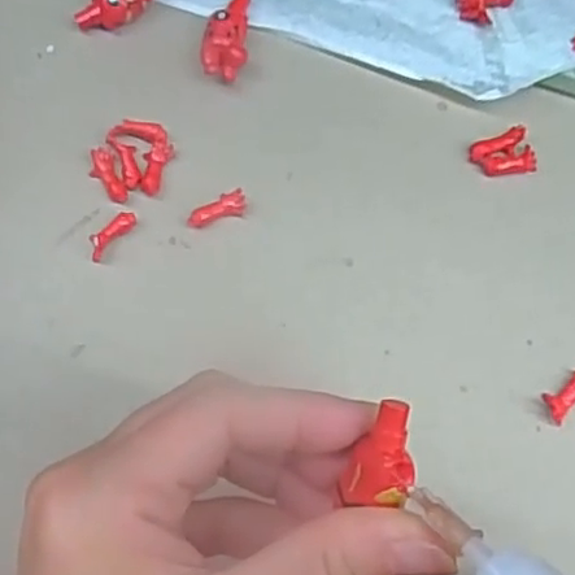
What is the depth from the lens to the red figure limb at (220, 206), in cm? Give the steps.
Edge pixels: (187, 221), (246, 200)
True size across the view ≈ 2.4 cm
Size in pixels = √((246 - 187)² + (221 - 200)²) = 63 px
Focal length ≈ 810 px
Distance = focal length × true size / size in pixels = 810 × 2.4 / 63 = 30.9 cm
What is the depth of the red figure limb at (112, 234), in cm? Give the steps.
Edge pixels: (135, 214), (91, 259)
True size across the view ≈ 2.4 cm
Size in pixels = √((135 - 91)² + (259 - 214)²) = 63 px
Distance = focal length × true size / size in pixels = 810 × 2.4 / 63 = 30.9 cm
